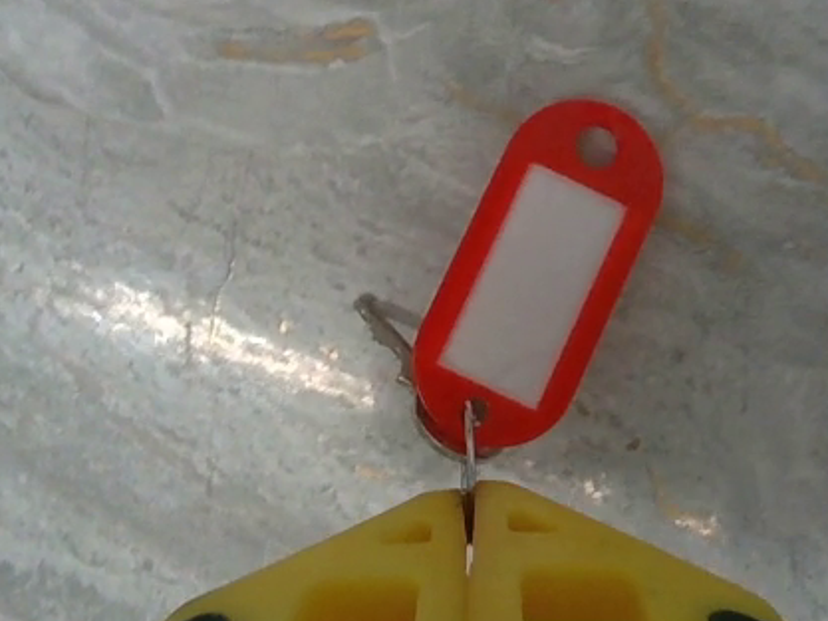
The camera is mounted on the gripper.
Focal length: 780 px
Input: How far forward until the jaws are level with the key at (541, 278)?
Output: 2.0 cm more.
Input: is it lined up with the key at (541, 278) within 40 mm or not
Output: yes
